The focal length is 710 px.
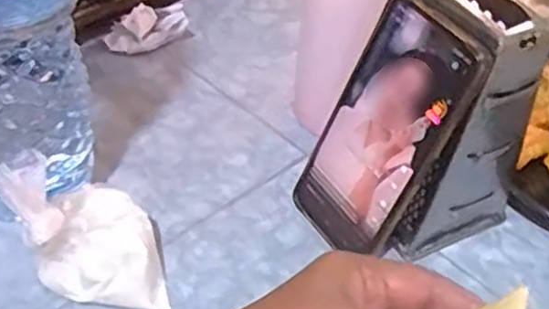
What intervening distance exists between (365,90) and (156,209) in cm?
16.5

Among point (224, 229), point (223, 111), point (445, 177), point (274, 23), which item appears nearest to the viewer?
point (445, 177)

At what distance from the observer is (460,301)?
33.0cm

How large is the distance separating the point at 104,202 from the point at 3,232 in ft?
0.253

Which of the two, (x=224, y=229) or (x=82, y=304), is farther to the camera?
(x=224, y=229)

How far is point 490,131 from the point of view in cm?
42.5

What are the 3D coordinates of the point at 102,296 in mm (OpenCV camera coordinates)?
(-102, 84, 421)

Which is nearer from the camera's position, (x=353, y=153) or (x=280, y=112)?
(x=353, y=153)

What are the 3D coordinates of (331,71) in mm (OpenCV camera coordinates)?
(42, -61, 524)

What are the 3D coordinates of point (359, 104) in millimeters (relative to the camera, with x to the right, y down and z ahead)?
(53, -31, 447)

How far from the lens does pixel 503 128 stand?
43.1 cm

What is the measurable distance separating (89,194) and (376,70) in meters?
0.194

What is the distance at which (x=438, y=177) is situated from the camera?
1.417ft

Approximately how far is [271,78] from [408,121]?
0.671 feet

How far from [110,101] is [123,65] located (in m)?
0.050

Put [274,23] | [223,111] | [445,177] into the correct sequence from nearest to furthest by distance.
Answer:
[445,177] < [223,111] < [274,23]

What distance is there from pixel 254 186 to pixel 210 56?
15.0 cm

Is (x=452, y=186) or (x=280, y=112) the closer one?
(x=452, y=186)

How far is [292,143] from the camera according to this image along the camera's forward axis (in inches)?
21.53

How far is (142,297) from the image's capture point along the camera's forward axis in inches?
16.84

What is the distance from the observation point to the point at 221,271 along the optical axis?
1.510ft

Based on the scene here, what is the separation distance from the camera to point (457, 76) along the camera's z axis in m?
0.391

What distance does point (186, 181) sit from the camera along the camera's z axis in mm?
506
